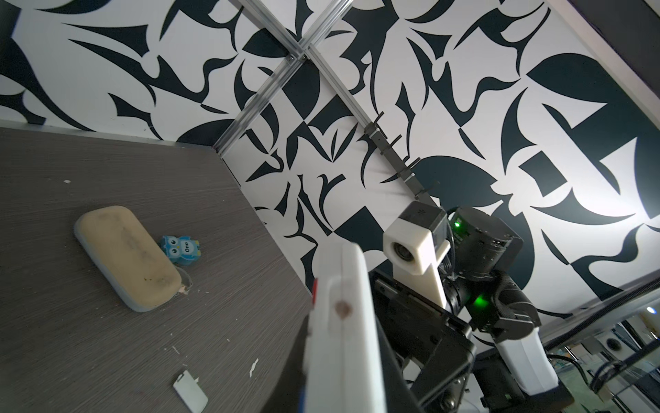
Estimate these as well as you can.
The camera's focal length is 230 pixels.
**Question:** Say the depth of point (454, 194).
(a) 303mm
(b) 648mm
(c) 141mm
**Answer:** b

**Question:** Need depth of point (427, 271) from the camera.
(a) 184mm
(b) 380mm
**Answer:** a

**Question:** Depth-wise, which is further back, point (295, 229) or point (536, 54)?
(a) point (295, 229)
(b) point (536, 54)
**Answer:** a

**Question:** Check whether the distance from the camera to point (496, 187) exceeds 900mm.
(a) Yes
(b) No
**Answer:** b

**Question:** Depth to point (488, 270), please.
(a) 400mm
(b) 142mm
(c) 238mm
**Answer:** c

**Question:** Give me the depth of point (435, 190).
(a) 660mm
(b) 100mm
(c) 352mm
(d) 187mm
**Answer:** a

